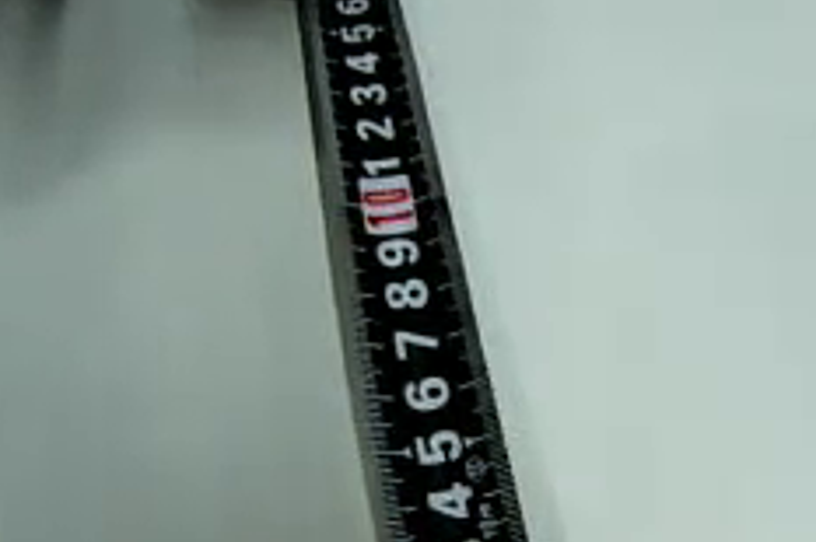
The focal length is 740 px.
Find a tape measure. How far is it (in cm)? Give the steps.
Pixel: (443, 494)
Edge pixels: (352, 368), (478, 338)
Size in the image = √((478 − 352)² + (368 − 338)²) = 130 px
Real size ≈ 2.2 cm
Distance = focal length × real size ÷ size in the image = 740 × 2.2 ÷ 130 = 12.5 cm
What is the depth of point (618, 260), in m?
0.153
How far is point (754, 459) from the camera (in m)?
0.137
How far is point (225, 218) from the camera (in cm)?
15.9
